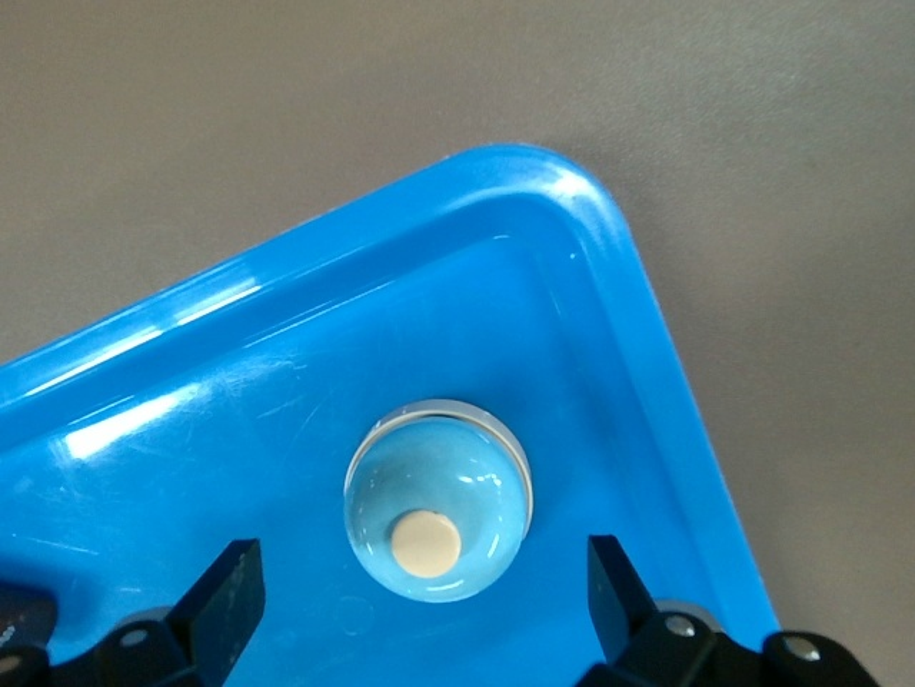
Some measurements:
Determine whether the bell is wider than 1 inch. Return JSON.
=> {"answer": true}
